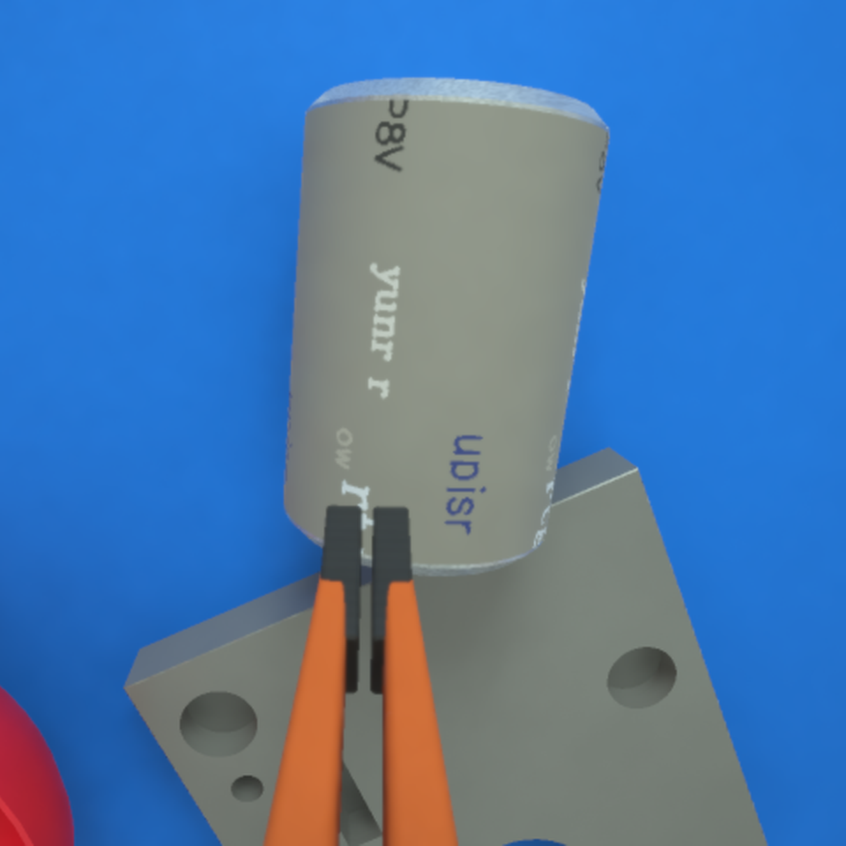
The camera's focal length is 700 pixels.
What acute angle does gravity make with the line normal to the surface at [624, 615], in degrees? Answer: Approx. 0°.
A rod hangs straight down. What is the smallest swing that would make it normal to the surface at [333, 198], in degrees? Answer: Approx. 53°.
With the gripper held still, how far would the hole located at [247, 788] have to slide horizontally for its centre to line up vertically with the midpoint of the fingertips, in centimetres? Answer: Approx. 13.0 cm.
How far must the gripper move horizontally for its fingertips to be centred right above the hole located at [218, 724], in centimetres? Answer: Approx. 10.8 cm.
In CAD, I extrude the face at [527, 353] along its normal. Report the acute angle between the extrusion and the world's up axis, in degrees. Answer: Approx. 26°.
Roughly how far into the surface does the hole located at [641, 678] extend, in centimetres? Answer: Approx. 1.1 cm.
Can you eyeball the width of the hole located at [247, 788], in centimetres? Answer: Approx. 1.1 cm.
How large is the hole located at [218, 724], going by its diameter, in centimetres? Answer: Approx. 2.6 cm.
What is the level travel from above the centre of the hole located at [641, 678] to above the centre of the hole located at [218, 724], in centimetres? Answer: Approx. 14.3 cm.
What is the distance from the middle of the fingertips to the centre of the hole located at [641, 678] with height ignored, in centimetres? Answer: Approx. 13.2 cm.
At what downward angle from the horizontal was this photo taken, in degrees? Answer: Approx. 73°.
